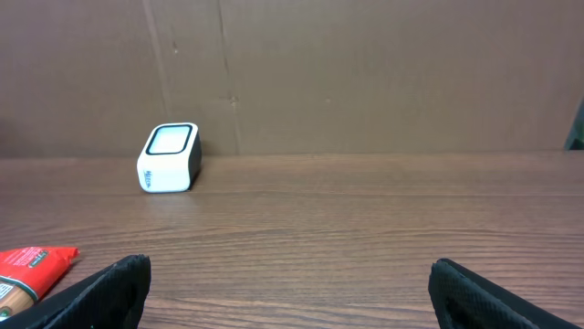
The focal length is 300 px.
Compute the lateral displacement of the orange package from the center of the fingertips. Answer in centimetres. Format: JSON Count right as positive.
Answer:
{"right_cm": -28.2}
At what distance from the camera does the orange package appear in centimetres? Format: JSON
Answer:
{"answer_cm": 32.2}
